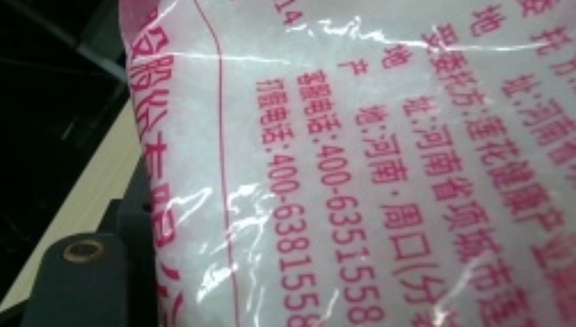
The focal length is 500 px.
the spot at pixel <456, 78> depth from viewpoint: 3.4 inches
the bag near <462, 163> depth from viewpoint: 3.1 inches
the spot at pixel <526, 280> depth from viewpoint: 2.7 inches
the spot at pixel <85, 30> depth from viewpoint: 60.3 inches
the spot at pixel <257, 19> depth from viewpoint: 3.7 inches
